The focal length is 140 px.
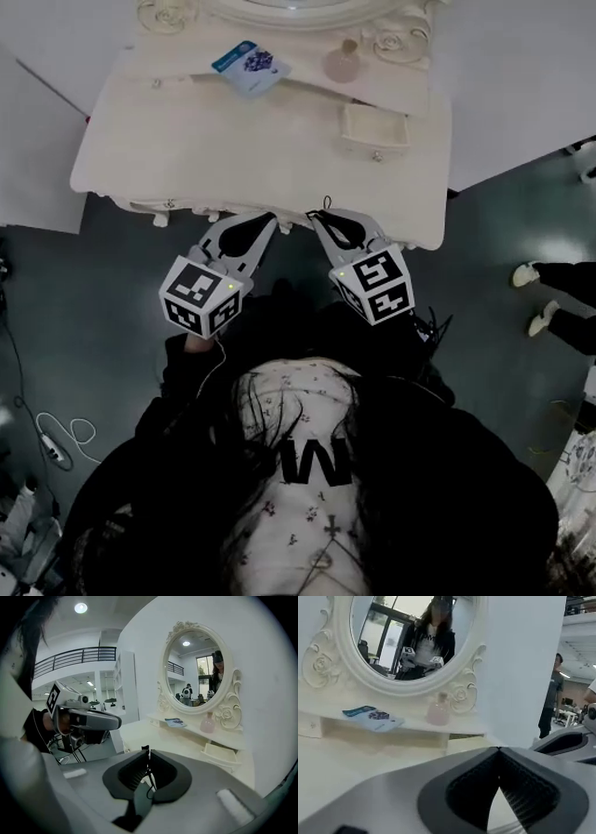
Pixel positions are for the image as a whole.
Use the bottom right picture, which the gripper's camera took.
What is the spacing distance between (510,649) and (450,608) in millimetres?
339

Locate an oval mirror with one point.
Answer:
(412,617)

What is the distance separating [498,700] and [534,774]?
645mm

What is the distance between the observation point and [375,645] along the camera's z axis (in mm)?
468

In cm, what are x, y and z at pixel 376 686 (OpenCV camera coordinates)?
(-23.8, -8.3, 48.2)

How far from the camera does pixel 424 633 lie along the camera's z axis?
0.492 metres

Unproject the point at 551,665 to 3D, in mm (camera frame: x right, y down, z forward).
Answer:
(685, -313, 714)

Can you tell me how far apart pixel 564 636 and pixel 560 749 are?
3.354m

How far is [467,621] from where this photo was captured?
0.491m

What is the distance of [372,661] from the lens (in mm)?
484

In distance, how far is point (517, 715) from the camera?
2.454 ft

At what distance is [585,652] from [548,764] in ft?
15.929

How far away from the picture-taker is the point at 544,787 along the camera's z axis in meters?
0.055

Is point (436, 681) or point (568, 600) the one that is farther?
point (568, 600)

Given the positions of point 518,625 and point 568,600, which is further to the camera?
point 568,600

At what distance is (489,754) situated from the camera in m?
0.092

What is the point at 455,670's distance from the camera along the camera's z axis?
525 mm

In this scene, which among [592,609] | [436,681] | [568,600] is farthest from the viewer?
[568,600]
